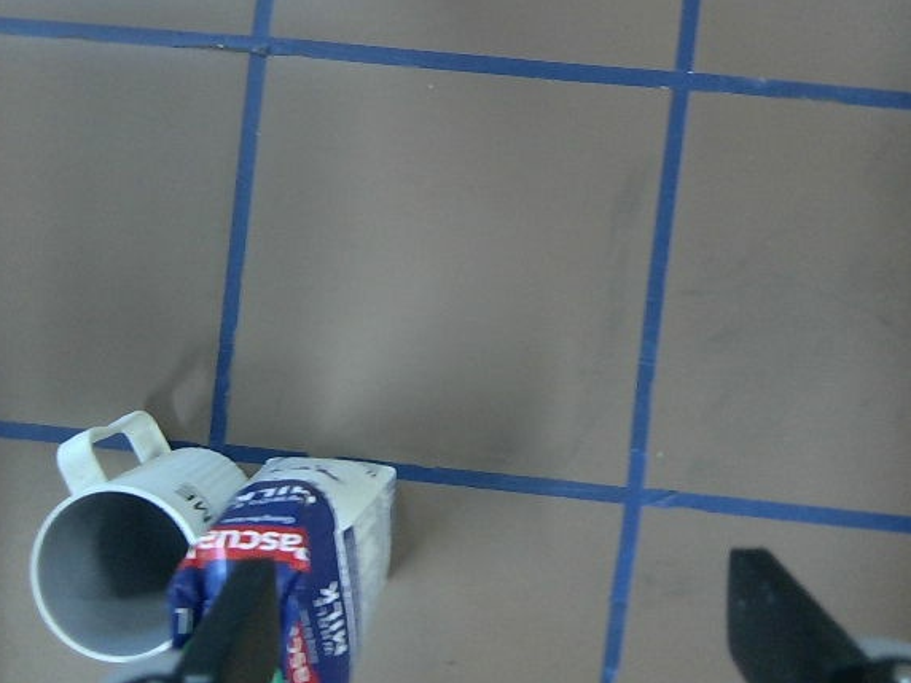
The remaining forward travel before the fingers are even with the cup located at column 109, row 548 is 22 centimetres.
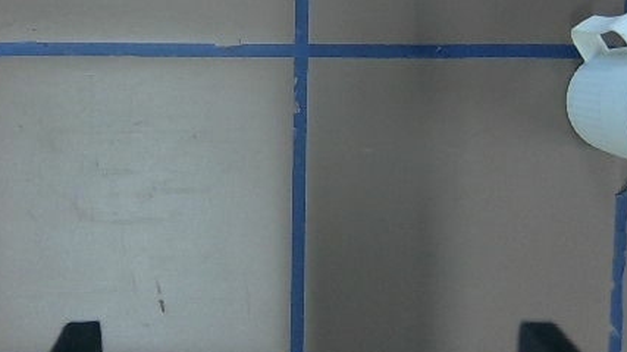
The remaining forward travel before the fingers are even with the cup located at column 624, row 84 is 27 centimetres.
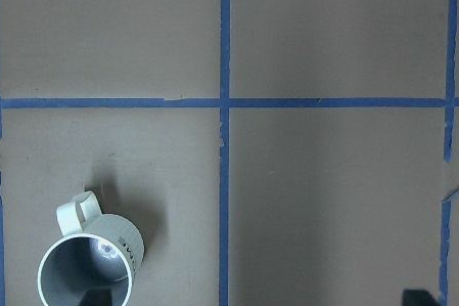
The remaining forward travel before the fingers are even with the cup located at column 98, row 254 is 34 centimetres.
